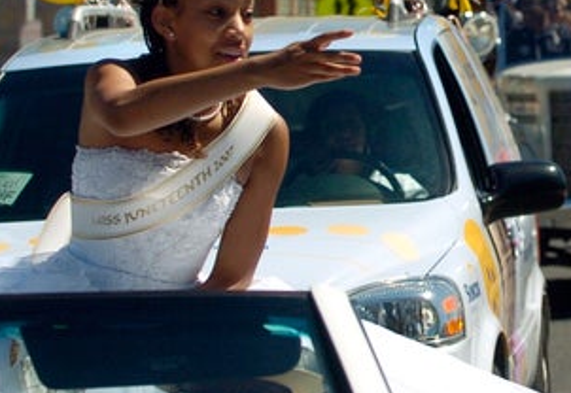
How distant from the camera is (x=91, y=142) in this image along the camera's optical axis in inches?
193

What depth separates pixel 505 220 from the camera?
800cm

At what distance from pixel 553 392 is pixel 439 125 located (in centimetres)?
353

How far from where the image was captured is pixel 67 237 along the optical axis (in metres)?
5.53

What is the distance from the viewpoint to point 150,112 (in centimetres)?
459

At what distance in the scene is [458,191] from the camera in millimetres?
7282

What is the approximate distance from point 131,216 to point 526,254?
13.4 feet

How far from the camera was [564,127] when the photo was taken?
1517 centimetres

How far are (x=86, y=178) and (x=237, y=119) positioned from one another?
15.3 inches

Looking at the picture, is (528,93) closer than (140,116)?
No

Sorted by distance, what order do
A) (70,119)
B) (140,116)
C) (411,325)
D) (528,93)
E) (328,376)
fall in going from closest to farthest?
(328,376)
(140,116)
(411,325)
(70,119)
(528,93)

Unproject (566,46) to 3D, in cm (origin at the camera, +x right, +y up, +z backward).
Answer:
(206, 110, -1571)

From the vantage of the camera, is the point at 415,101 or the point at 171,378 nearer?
the point at 171,378

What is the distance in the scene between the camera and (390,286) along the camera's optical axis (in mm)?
6301

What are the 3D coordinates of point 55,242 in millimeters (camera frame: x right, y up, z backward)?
(-573, -115, -5452)

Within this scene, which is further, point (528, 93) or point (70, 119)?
point (528, 93)

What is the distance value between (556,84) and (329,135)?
26.1ft

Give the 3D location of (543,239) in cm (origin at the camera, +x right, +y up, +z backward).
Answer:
(185, -31, -1541)

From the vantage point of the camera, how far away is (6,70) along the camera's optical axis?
7.87 metres

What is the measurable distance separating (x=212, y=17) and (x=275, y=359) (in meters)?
1.38

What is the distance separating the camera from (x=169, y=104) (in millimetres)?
4547

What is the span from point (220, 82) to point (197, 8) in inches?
23.0

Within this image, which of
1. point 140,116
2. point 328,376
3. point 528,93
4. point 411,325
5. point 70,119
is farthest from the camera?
point 528,93
